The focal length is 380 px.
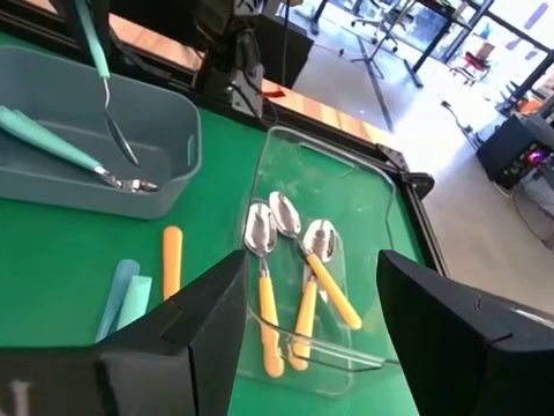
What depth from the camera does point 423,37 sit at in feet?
14.111

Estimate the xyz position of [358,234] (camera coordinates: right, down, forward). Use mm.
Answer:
(116, 37, 536)

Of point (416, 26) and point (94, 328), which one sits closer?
point (94, 328)

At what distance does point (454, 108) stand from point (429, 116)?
50.8cm

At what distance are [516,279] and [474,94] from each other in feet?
9.396

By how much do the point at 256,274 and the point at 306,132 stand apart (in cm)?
33.6

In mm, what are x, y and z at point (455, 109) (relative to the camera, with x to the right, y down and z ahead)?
(1918, -1061, 3974)

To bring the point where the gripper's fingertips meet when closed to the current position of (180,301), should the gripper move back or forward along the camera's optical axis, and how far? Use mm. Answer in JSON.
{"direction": "back", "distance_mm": 36}

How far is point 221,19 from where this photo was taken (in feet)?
1.613

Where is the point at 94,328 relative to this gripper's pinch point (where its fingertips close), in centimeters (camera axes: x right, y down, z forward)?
(-15.9, 7.8, 19.3)

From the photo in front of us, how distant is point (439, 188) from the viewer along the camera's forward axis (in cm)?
268.6

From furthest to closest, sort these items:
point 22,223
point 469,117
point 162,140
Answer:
1. point 469,117
2. point 162,140
3. point 22,223

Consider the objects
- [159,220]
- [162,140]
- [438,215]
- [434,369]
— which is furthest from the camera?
[438,215]

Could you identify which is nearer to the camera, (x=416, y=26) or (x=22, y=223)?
(x=22, y=223)

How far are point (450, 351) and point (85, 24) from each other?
360 millimetres

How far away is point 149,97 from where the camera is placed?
1.387ft

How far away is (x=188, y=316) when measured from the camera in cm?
6.7

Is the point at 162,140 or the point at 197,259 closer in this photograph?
the point at 197,259

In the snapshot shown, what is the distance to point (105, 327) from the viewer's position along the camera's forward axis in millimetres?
302

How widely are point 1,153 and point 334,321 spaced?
37.5 cm

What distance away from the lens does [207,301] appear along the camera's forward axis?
0.240 feet

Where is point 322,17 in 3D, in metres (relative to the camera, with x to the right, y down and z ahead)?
(0.535, -2.221, 4.359)

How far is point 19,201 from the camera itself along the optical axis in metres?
0.348

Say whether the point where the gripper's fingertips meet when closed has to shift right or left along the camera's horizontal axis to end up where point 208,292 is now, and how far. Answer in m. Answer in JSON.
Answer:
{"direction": "left", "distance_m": 0.027}

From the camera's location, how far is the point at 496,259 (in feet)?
7.704

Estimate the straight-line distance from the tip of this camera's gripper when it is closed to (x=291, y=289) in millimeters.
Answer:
310

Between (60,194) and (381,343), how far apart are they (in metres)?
0.358
